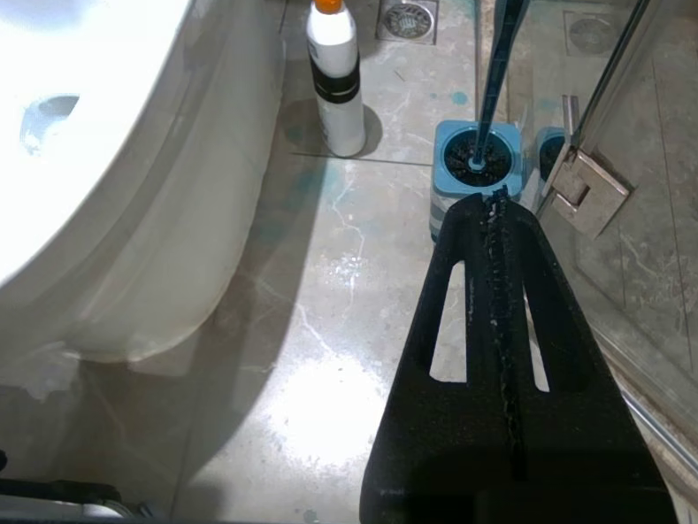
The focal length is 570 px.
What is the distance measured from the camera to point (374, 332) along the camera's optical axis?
0.747 meters

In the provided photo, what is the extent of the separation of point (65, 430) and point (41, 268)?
0.436m

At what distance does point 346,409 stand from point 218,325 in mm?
198

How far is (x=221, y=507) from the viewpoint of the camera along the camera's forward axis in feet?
2.251

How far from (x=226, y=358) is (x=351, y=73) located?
389 mm

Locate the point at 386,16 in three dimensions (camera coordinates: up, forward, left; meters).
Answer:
(0.418, 0.954, -0.064)

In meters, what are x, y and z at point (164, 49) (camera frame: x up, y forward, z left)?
(0.152, 0.423, 0.129)

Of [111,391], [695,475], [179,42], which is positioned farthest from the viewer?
[111,391]

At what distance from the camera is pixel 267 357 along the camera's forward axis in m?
0.747

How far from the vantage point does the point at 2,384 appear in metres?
0.758

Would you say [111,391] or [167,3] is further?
[111,391]

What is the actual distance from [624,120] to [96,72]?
37.7 cm

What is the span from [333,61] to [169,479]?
52.4cm

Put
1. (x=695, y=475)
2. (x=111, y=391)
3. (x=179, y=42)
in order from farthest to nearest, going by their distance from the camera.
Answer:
1. (x=111, y=391)
2. (x=695, y=475)
3. (x=179, y=42)

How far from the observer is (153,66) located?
416 mm

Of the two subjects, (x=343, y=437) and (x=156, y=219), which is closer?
(x=156, y=219)

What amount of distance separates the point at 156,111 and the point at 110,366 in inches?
17.57

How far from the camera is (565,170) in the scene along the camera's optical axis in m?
0.468

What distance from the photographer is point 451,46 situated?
933 millimetres

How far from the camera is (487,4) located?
89.9cm

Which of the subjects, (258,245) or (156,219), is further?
(258,245)

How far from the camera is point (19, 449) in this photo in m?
0.730

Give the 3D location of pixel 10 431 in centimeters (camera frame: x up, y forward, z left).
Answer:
(-19.9, 73.9, 39.5)
